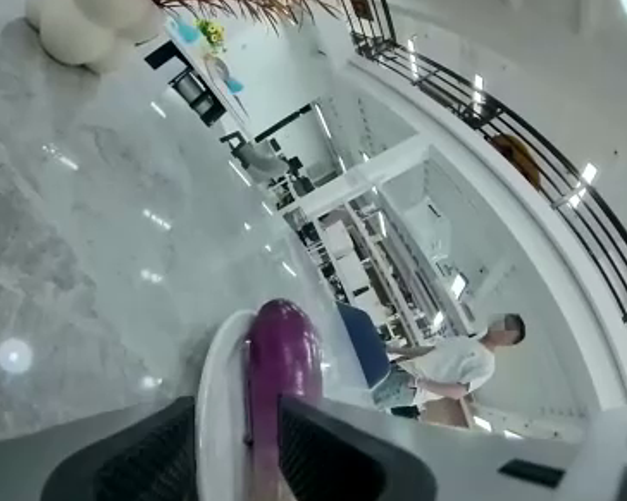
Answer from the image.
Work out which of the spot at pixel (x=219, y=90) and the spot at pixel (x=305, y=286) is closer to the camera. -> spot at pixel (x=305, y=286)
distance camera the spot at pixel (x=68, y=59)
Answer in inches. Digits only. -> 4.8
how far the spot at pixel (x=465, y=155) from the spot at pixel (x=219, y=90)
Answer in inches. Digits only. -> 121.0
